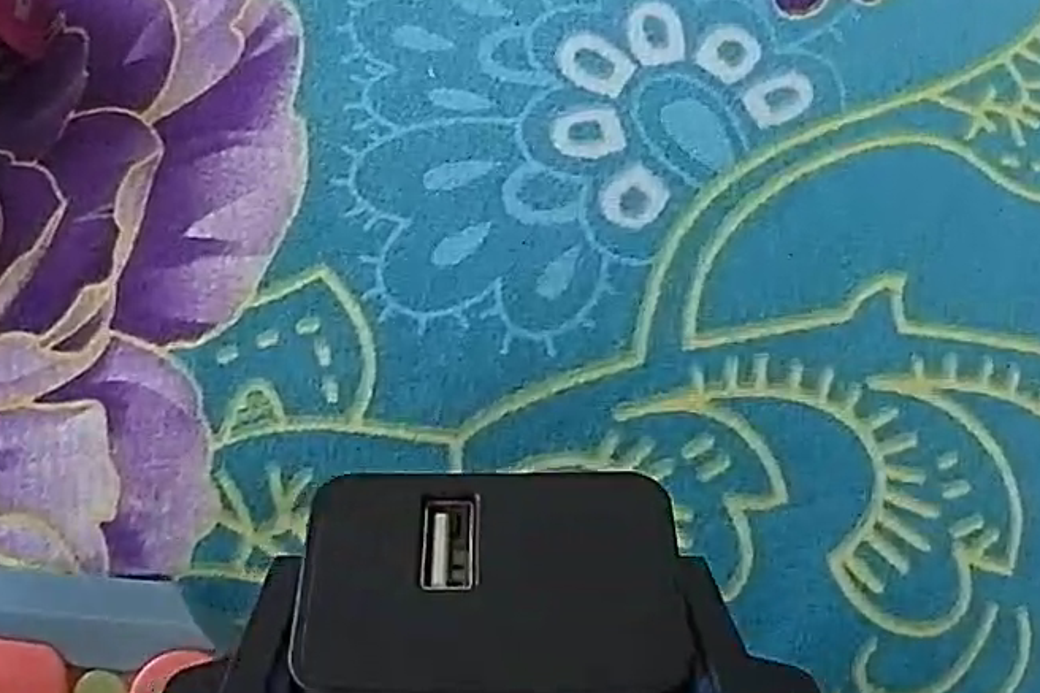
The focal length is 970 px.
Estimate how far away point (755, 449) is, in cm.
15.3
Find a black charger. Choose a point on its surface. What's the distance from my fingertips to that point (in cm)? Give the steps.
Where the fingertips would meet: at (487, 604), depth ≈ 12.9 cm
Black charger: at (487, 636), depth ≈ 9.7 cm
Forward = object depth - fingertip depth = 9.7 - 12.9 = -3.2 cm
Right of the fingertips ≈ 0.0 cm
Down from the fingertips ≈ -0.6 cm
Straight-line distance = √(forward² + right² + down²) = √((-3.2)² + 0.0² + (-0.6)²) = 3.3 cm
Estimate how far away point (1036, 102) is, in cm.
15.9
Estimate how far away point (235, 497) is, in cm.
15.8
